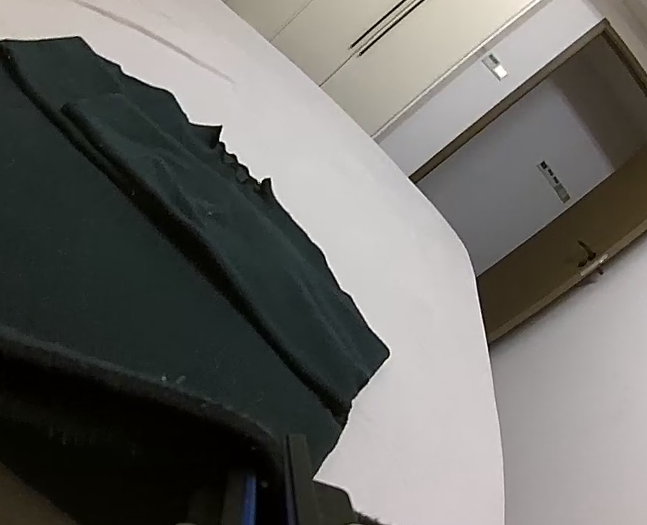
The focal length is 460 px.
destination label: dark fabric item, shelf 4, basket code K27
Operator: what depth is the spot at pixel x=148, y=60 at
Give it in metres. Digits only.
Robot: 0.59
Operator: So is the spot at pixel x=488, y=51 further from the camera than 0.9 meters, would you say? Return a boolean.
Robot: True
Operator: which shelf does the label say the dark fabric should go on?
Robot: The label says it should go on shelf 4.
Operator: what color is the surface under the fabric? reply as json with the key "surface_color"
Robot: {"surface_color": "white"}
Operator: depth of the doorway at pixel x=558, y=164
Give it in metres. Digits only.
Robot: 3.11
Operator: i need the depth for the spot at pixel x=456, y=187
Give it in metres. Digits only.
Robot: 3.26
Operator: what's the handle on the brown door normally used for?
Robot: It's used to open and close the door.
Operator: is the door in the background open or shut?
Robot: it's open
